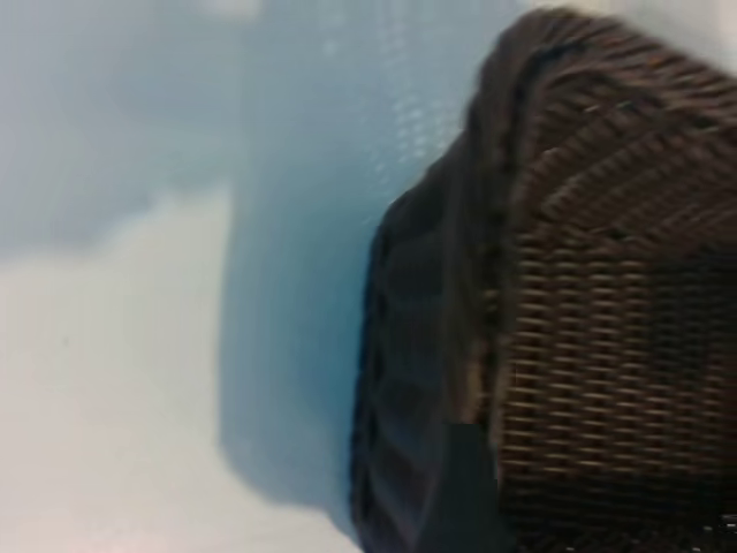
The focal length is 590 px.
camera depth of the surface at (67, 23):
16.8 centimetres
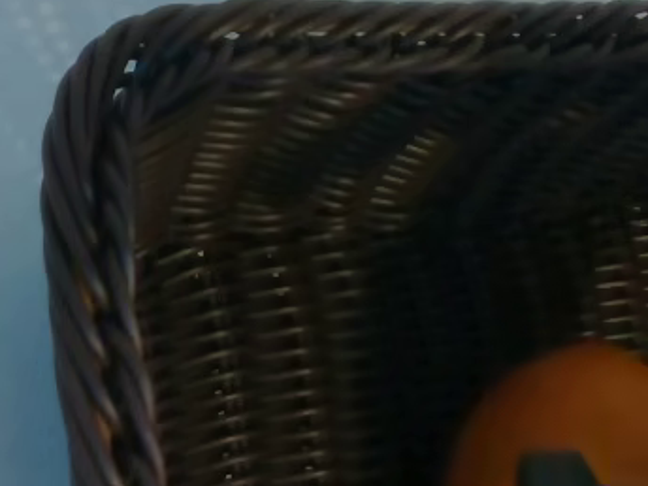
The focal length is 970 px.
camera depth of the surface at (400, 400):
29.0 centimetres
